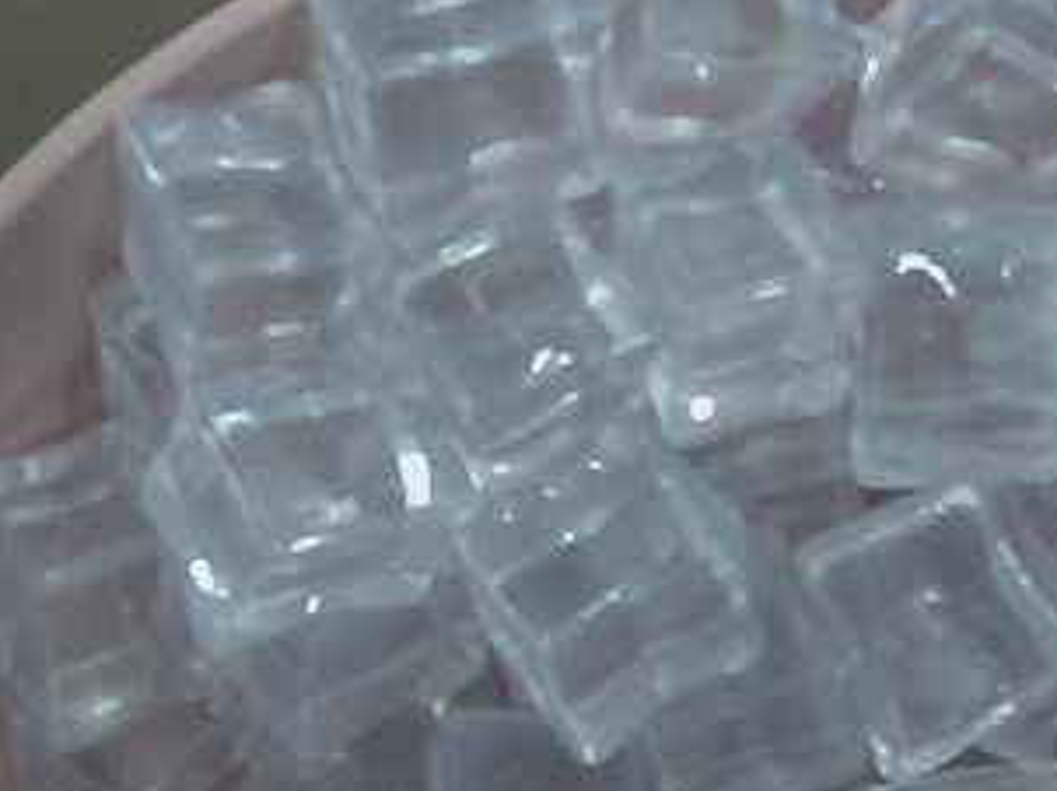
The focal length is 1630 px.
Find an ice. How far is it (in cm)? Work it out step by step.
Location: (957, 649)
Endpoints: (897, 506), (990, 729)
Apparent span = sqrt((990 - 897)^2 + (729 - 506)^2) = 242 px
Actual span: about 2.6 cm
Depth = focal length * actual span / apparent span = 1630 * 2.6 / 242 = 17.5 cm
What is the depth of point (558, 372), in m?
0.158
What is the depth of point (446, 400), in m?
0.155
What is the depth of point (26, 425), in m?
0.164
